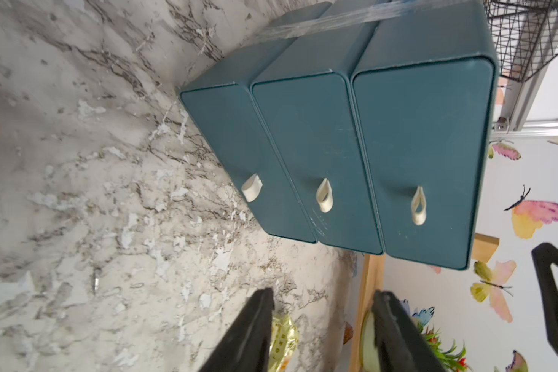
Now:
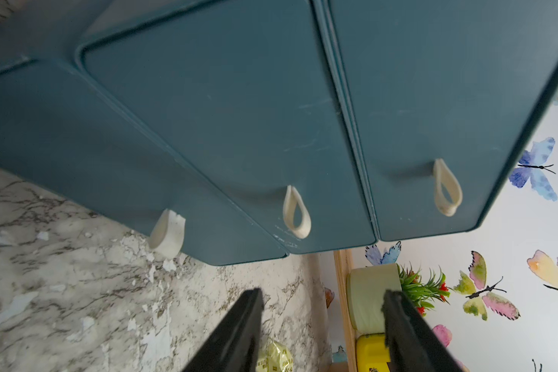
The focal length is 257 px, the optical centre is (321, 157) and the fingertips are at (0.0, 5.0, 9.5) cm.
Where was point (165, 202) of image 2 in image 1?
[255, 169]
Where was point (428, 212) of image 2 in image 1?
[419, 234]
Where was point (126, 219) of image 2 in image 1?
[232, 174]
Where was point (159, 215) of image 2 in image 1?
[250, 176]
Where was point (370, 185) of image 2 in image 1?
[375, 193]
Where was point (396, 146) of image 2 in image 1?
[389, 167]
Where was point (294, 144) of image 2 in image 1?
[331, 151]
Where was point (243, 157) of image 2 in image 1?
[303, 151]
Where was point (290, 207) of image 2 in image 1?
[322, 191]
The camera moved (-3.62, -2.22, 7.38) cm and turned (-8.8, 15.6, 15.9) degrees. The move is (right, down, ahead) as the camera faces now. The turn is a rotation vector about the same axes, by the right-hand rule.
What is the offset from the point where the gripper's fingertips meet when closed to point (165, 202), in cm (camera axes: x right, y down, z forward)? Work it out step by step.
Same point in image 1: (255, 169)
Lens distortion: small
With the camera's turn undone = (255, 169) rotated by (8.8, -15.6, -15.9) degrees = (175, 159)
Shift in y = 159 - 202 = -43 px
Pixels from centre = 159 - 157 = 2 px
Depth = (focal length * move down - pixels from centre * move ahead) / shift = (257 * (-2.22) - 2 * 7.38) / (-43) = (-570.54 - 14.76) / (-43) = -585.3 / (-43) = 13.6 cm
Right of the camera ~ -8.3 cm
Down from the camera ~ 2.2 cm
Offset = (right, down, depth) - fingertips = (-8.3, 2.2, 13.6) - (0.0, 5.0, 9.5) = (-8.3, -2.8, 4.1) cm
Between the fingers? no
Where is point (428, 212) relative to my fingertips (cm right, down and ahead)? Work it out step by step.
Same point in image 1: (419, 234)
Lens distortion: small
With the camera's turn undone = (419, 234) rotated by (8.8, -15.6, -15.9) degrees = (354, 172)
Shift in x = 354 - 428 = -74 px
Pixels from centre = 354 - 321 = 33 px
Depth = (focal length * move right - pixels from centre * move ahead) / shift = (257 * (-3.62) - 33 * 7.38) / (-74) = (-930.34 - 243.54) / (-74) = -1173.88 / (-74) = 15.9 cm
Right of the camera ~ 6.6 cm
Down from the camera ~ 3.2 cm
Offset = (right, down, depth) - fingertips = (6.6, 3.2, 15.9) - (0.0, 5.0, 9.5) = (6.6, -1.8, 6.4) cm
Between the fingers? no
